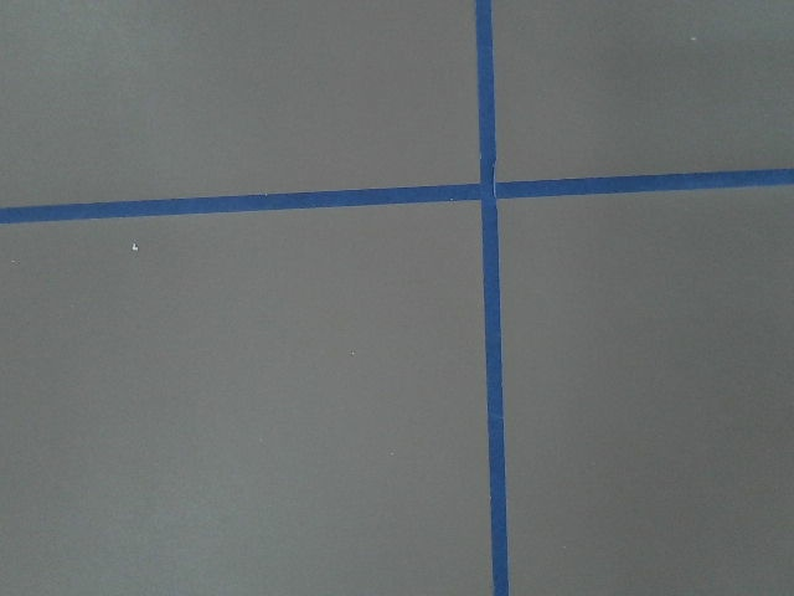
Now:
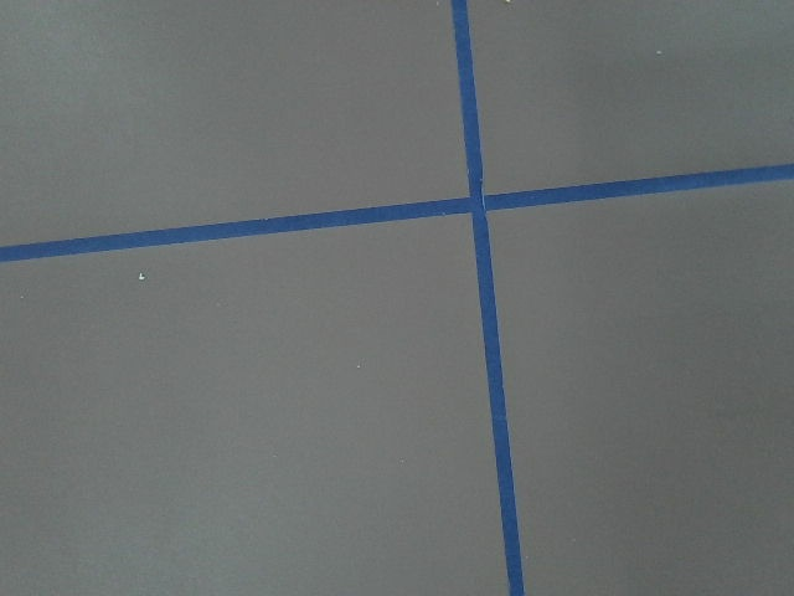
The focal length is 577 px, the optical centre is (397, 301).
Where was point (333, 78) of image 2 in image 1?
[343, 49]
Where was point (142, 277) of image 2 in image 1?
[135, 248]
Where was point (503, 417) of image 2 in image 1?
[500, 416]
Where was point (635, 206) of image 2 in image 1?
[655, 203]
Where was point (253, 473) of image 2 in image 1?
[239, 456]
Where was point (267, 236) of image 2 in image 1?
[266, 212]
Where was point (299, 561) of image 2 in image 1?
[281, 548]
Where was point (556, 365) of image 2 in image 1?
[559, 365]
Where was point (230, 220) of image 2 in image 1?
[228, 193]
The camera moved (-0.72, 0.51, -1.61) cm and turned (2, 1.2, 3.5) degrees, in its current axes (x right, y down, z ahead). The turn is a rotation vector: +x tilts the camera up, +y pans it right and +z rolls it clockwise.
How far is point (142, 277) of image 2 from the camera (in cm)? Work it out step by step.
Same point in image 1: (135, 248)
Lens distortion: small
Without the rotation = (135, 248) rotated by (-2, -1.2, -3.5) degrees = (119, 284)
Parallax in x = 119 - 142 = -23 px
Pixels from centre = 119 - 397 = -278 px
Depth = (focal length × move right - pixels from centre × move ahead) / parallax = (577 × (-0.72) - (-278) × (-1.61)) / (-23) = (-415.44 - 447.58) / (-23) = -863.02 / (-23) = 37.5 cm
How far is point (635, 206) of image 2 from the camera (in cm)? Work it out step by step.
Same point in image 1: (655, 203)
Lens distortion: small
Without the rotation = (655, 203) rotated by (-2, -1.2, -3.5) degrees = (633, 209)
Parallax in y = 209 - 206 = 3 px, too small to triangulate
Depth by eye ≈ 36.6 cm
